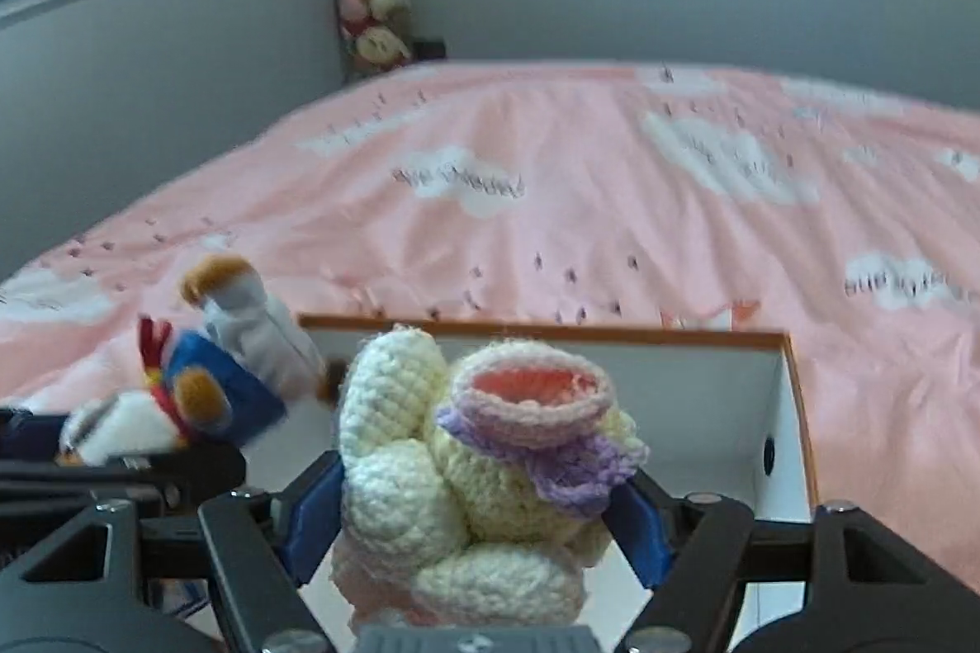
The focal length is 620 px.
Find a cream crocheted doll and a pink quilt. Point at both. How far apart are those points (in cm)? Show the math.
Cream crocheted doll: at (486, 466), depth ~ 11.8 cm
Pink quilt: at (953, 272), depth ~ 51.9 cm
Gap across the image ~ 51.5 cm
Depth gap = 51.9 - 11.8 = 40.1 cm
Total distance = sqrt(gap across the image**2 + depth gap**2) = sqrt(51.5**2 + 40.1**2) = 65.3 cm
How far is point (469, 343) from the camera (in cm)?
35.5
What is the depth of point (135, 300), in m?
0.580
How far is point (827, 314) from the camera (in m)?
0.491
